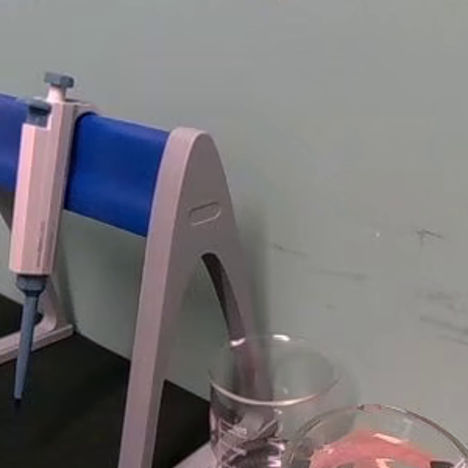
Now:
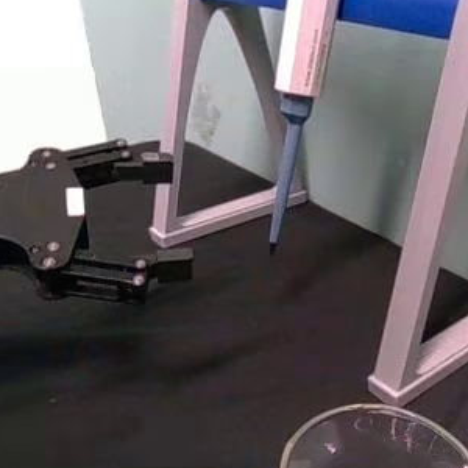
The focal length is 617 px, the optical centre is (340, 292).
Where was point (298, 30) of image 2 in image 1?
[26, 223]
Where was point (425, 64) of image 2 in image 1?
hidden
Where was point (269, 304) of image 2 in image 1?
[21, 451]
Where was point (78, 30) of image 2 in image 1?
out of view
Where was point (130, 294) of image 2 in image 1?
out of view
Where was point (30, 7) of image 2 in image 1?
out of view
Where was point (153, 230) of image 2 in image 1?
out of view
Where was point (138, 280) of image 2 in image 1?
out of view
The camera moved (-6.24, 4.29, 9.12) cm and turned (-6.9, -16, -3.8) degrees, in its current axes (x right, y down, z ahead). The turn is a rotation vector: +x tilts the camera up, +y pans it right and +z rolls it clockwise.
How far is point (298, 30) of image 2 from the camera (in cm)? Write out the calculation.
Same point in image 1: (26, 223)
Lens distortion: small
With the camera's turn undone = (26, 223) rotated by (6.9, 16, 3.8) degrees = (223, 142)
Parallax in y = 142 − 30 = 112 px
Pixels from centre = 142 − 292 = -150 px
Depth = (focal length × move down − pixels from centre × move ahead) / parallax = (617 × 4.29 − (-150) × 9.12) / 112 = (2646.93 − (-1368)) / 112 = 4014.93 / 112 = 35.8 cm
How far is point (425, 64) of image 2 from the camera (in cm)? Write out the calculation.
Same point in image 1: hidden, so can't triangulate
Depth by eye ≈ 47.5 cm
